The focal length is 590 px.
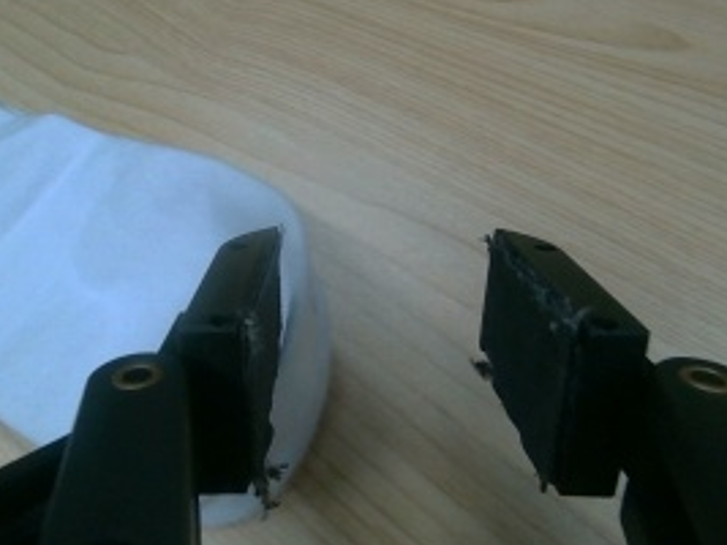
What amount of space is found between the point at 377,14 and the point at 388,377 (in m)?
0.127

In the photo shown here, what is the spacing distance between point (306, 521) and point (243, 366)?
75 mm

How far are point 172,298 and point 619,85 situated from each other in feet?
0.474

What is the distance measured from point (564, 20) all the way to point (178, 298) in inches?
5.94

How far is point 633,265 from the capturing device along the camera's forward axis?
157mm

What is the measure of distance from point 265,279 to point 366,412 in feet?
0.217

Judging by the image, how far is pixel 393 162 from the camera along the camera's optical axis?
0.574ft

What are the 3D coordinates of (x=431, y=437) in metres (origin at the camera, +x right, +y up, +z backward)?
(0.016, -0.038, -0.140)

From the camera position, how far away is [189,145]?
18.2cm

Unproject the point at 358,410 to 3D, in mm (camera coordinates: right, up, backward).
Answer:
(-2, -33, -144)

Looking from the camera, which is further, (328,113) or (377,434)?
(328,113)

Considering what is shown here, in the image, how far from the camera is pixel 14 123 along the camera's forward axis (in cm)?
18.6

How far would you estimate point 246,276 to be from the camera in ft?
0.282

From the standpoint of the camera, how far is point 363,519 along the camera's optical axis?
5.26 inches

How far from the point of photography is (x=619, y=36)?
190 millimetres

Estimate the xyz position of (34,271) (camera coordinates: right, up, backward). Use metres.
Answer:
(-0.094, 0.000, -0.162)

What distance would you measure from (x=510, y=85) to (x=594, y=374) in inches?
5.21

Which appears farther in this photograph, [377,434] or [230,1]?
[230,1]

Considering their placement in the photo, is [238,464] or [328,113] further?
[328,113]

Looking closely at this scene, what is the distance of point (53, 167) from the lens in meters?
0.174

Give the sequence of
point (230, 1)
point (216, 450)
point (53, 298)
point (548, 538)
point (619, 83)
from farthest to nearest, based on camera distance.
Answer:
1. point (230, 1)
2. point (619, 83)
3. point (53, 298)
4. point (548, 538)
5. point (216, 450)

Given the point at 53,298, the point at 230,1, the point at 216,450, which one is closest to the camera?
the point at 216,450

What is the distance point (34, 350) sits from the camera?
5.92 inches
